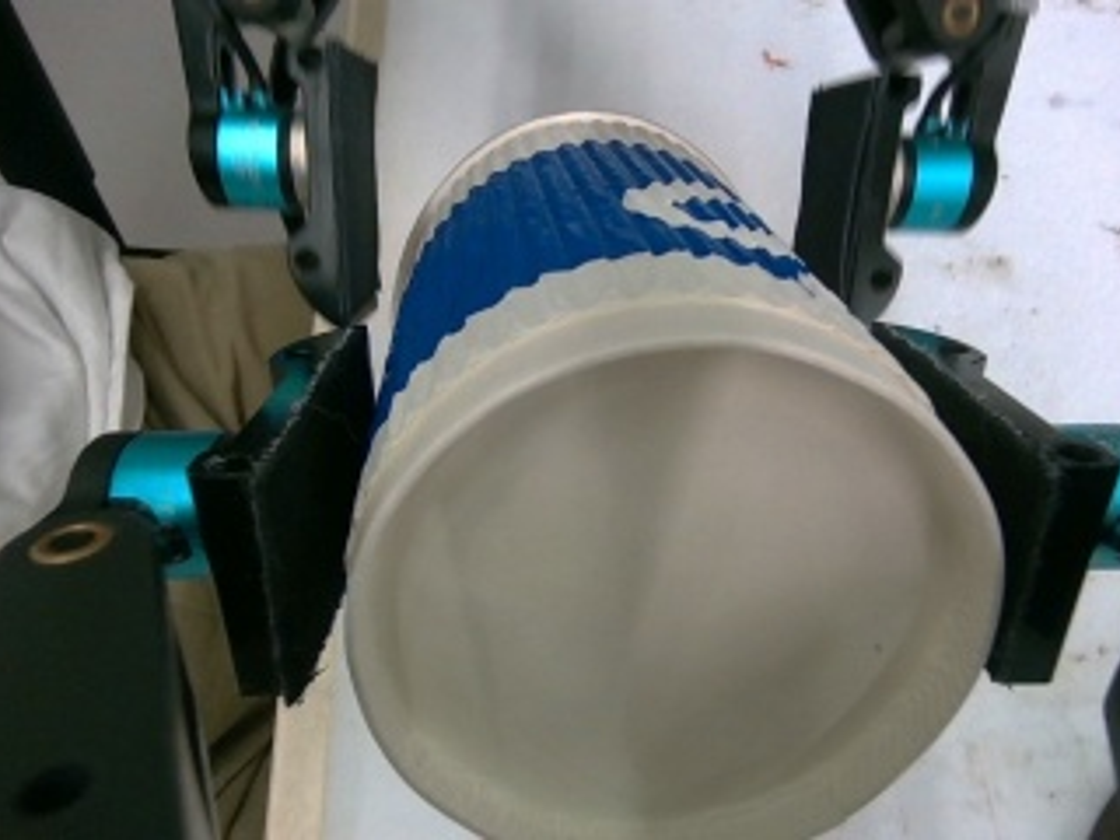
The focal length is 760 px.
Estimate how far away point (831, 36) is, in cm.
29.3
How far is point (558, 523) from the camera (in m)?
0.068
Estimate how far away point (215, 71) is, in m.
0.108
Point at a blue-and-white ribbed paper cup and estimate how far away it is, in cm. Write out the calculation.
Position in the image: (673, 607)
Edge pixels: (365, 476), (974, 476)
Apparent span = 974 - 365 = 609 px
True span ~ 5.4 cm
Distance = focal length * true span / apparent span = 760 * 5.4 / 609 = 6.7 cm
